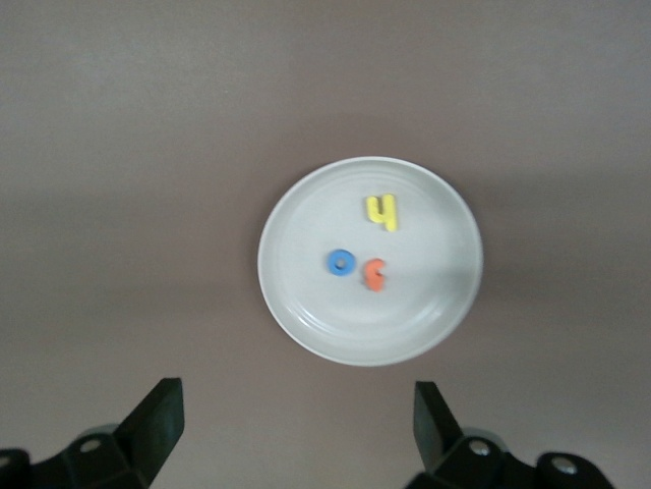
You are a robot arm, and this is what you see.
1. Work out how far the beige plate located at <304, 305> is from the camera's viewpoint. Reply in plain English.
Relative to the camera, the beige plate located at <304, 305> sits at a depth of 14.9 inches.
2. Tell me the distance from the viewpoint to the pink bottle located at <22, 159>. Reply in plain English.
This photo doesn't show any pink bottle.
